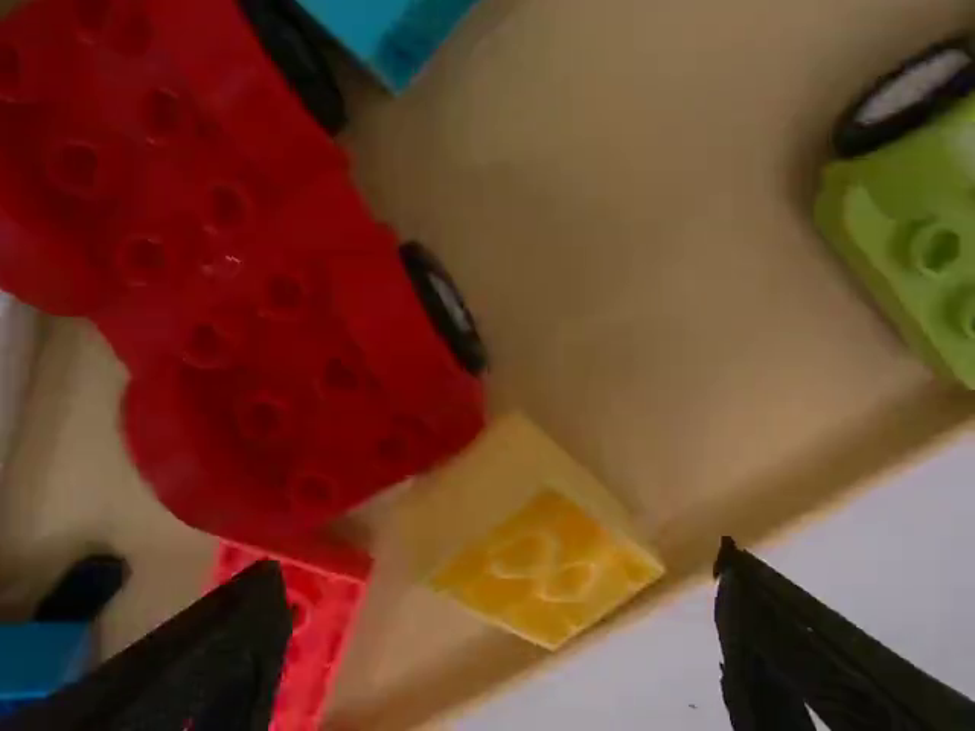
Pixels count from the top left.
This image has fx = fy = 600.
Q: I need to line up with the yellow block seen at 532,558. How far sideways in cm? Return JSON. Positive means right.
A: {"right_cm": 0.6}
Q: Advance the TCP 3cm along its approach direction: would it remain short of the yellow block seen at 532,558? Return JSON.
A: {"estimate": false}
